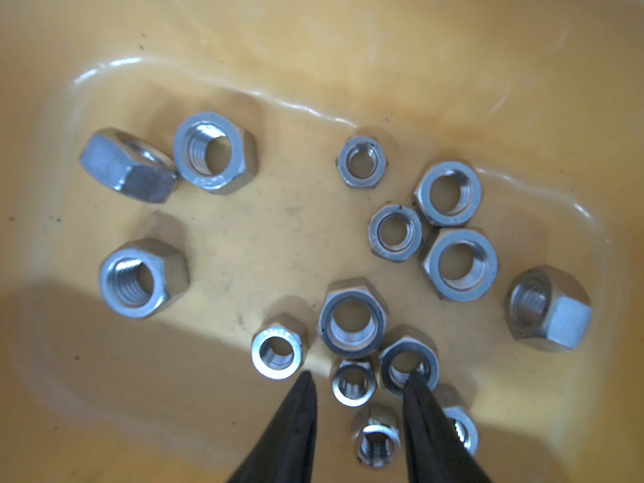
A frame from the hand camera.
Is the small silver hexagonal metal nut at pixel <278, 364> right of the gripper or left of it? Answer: left
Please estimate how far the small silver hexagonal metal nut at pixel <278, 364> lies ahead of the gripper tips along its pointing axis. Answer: 0.8 centimeters
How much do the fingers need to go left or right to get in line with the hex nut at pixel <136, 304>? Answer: 7.9 centimeters left
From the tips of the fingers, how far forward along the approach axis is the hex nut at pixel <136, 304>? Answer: 1.3 centimeters
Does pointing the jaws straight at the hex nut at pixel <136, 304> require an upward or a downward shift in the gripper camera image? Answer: up
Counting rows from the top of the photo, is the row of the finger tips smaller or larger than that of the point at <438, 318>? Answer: larger
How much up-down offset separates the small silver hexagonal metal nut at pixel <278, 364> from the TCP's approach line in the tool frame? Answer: 0.2 centimeters up
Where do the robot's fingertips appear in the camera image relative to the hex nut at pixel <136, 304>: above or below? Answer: below
